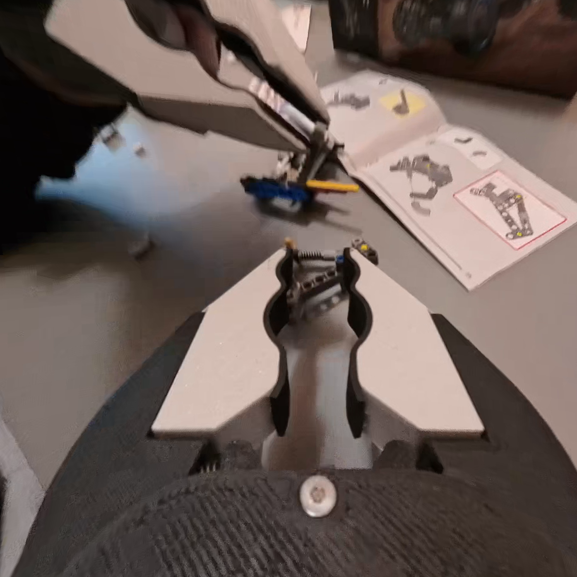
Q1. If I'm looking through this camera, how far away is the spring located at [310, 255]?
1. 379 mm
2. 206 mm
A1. 2

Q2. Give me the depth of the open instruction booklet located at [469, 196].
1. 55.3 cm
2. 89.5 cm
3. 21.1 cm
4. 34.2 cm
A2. 3

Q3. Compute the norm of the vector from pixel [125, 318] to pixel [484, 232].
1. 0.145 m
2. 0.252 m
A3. 2

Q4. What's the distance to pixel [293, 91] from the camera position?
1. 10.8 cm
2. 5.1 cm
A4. 1

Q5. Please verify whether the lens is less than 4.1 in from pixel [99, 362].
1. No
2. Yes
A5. 1

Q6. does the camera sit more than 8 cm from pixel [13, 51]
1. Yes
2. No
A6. 1

